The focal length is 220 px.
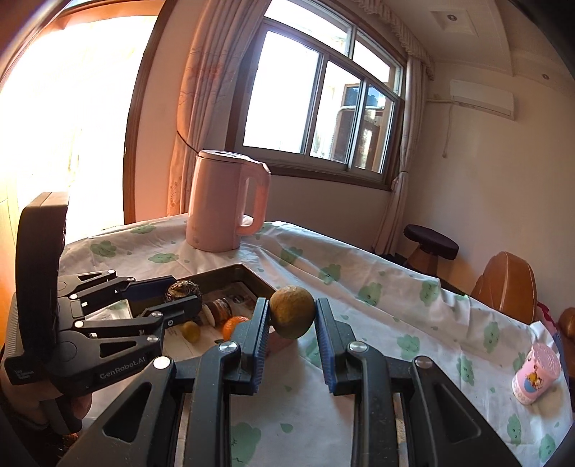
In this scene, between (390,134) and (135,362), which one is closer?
(135,362)

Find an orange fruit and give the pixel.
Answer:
[234, 323]

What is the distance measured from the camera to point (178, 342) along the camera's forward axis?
0.781ft

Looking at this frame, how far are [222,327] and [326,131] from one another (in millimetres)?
1659

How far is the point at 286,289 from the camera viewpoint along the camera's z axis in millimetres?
115

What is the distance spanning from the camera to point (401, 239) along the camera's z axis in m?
2.288

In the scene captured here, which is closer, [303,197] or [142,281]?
[142,281]

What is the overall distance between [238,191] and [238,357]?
0.419 metres

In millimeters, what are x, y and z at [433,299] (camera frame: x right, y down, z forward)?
(277, 100, 354)

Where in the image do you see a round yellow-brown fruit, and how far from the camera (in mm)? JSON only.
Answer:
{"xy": [292, 311], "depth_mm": 105}

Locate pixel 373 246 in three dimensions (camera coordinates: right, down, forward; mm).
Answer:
(948, -14, 2385)

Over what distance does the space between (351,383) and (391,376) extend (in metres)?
0.015

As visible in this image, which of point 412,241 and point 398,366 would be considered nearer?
point 398,366

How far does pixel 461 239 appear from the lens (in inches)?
71.57

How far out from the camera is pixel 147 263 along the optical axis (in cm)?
37.5

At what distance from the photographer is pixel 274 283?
40.2 centimetres

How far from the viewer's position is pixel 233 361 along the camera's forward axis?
0.236 ft

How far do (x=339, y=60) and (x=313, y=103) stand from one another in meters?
0.489

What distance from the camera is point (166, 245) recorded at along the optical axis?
0.455 meters
